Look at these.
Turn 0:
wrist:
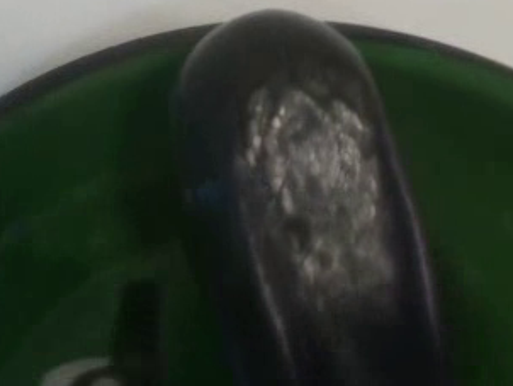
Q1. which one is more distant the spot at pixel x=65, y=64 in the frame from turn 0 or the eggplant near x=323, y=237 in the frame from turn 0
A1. That's the spot at pixel x=65, y=64 in the frame from turn 0.

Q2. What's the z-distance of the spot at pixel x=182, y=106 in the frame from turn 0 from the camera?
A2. It's roughly 214 mm from the lens.

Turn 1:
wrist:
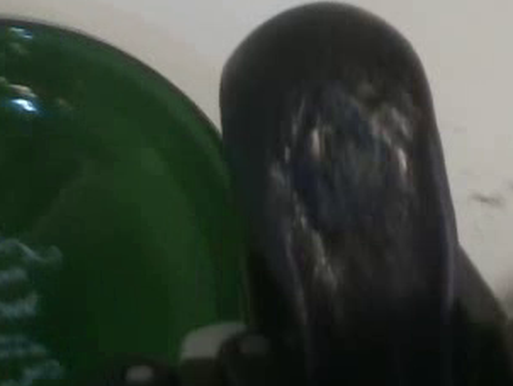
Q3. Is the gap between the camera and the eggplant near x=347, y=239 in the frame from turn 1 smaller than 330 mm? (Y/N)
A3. Y

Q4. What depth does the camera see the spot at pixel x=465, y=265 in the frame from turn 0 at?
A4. It's roughly 248 mm from the lens.

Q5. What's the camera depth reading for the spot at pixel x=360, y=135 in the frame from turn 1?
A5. About 157 mm from the camera.

